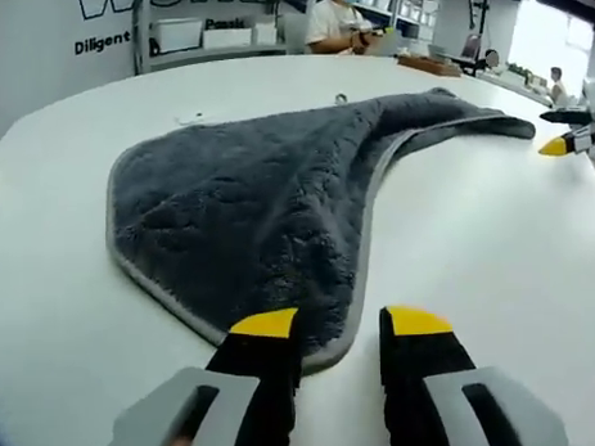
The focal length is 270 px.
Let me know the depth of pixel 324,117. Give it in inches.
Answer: Estimated at 13.6 inches.
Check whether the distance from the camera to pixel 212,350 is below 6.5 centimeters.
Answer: No
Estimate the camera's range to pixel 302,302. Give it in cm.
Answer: Around 13.7 centimeters.
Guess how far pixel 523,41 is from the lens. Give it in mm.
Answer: Pixel 523,41 sits about 2983 millimeters away.
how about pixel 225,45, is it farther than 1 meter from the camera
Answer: Yes
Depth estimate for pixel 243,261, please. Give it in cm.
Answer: The camera is 15.3 centimeters from pixel 243,261.
